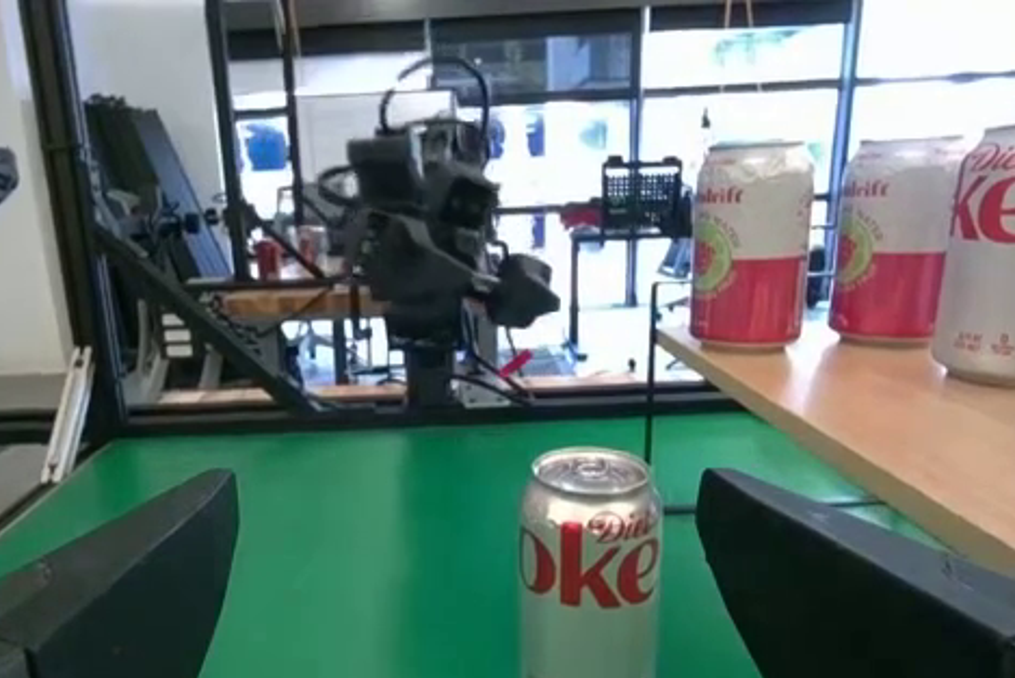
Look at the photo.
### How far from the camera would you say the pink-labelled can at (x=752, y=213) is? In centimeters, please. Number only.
41.5

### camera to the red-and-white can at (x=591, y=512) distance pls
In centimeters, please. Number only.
31.0

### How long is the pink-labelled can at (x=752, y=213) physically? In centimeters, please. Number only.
12.0

